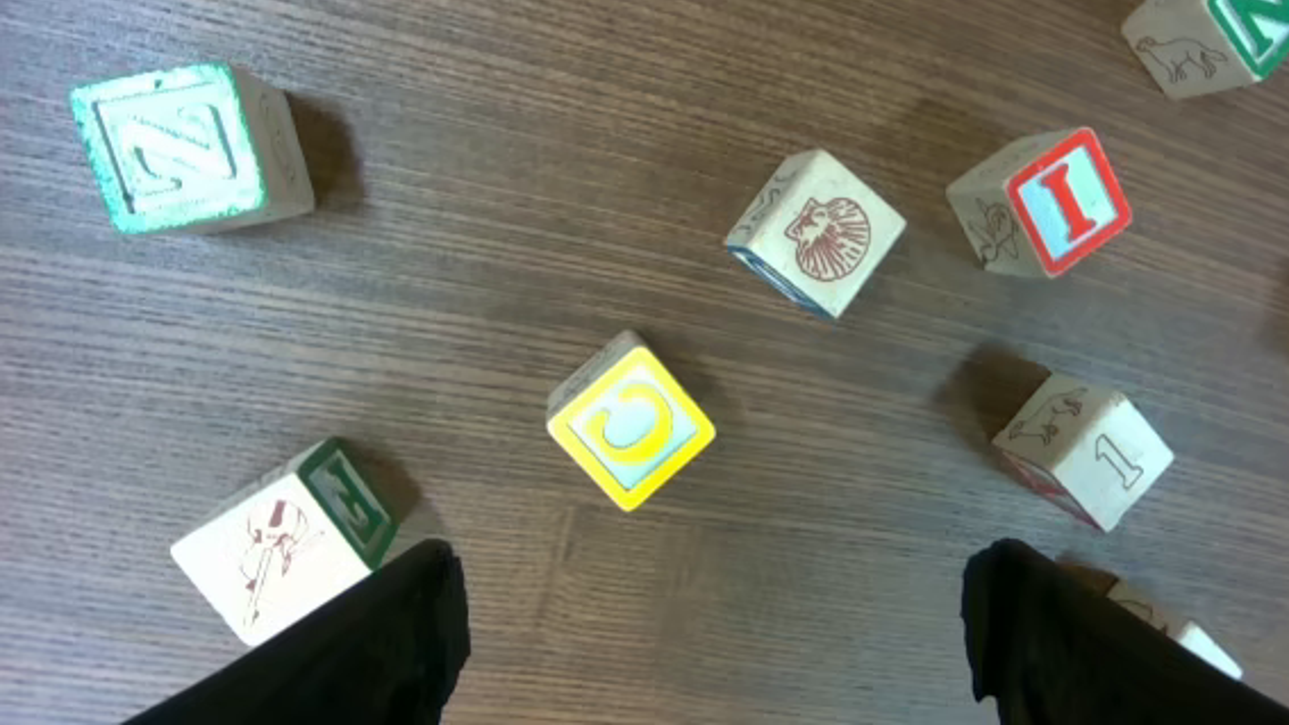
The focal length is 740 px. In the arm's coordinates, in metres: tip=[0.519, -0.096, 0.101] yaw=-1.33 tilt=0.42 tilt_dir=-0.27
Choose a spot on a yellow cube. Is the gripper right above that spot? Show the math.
Yellow cube: at (628, 426)
Going straight down, the gripper lands at: (651, 431)
Error right in the image ≈ -0.006 m
Error up in the image ≈ 0.001 m
Image right, in the arm's axes = (cos(yaw), sin(yaw)) = (cos(-1.33), sin(-1.33)) = (0.238, -0.971)
Image up, in the arm's axes = (-sin(yaw), cos(yaw)) = (0.971, 0.238)
Move = error right × image right + error up × image up = -0.006 × (0.238, -0.971) + 0.001 × (0.971, 0.238) = (0.000, 0.006) m
Goal = tip + move = (0.519, -0.096) + (0.000, 0.006) = (0.519, -0.090) m
Length of the move = √(0.000² + 0.006²) = 0.006 m
Lined up (within 0.02 m)? 0.006 < 0.02, so yes
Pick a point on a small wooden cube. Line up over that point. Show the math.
Small wooden cube: at (1037, 201)
Going straight down, the gripper lands at: (651, 431)
Error right in the image ≈ 0.098 m
Error up in the image ≈ 0.056 m
Image right, in the arm's axes = (cos(yaw), sin(yaw)) = (cos(-1.33), sin(-1.33)) = (0.238, -0.971)
Image up, in the arm's axes = (-sin(yaw), cos(yaw)) = (0.971, 0.238)
Move = error right × image right + error up × image up = 0.098 × (0.238, -0.971) + 0.056 × (0.971, 0.238) = (0.078, -0.082) m
Goal = tip + move = (0.519, -0.096) + (0.078, -0.082) = (0.597, -0.178) m
Length of the move = √(0.078² + (-0.082)²) = 0.113 m
Already lined up (within 0.02 m)? 0.113 ≥ 0.02, so no
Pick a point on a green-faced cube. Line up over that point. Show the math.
Green-faced cube: at (1231, 12)
Going straight down, the gripper lands at: (651, 431)
Error right in the image ≈ 0.153 m
Error up in the image ≈ 0.107 m
Image right, in the arm's axes = (cos(yaw), sin(yaw)) = (cos(-1.33), sin(-1.33)) = (0.238, -0.971)
Image up, in the arm's axes = (-sin(yaw), cos(yaw)) = (0.971, 0.238)
Move = error right × image right + error up × image up = 0.153 × (0.238, -0.971) + 0.107 × (0.971, 0.238) = (0.140, -0.123) m
Goal = tip + move = (0.519, -0.096) + (0.140, -0.123) = (0.659, -0.219) m
Length of the move = √(0.140² + (-0.123)²) = 0.186 m
Already lined up (within 0.02 m)? 0.186 ≥ 0.02, so no
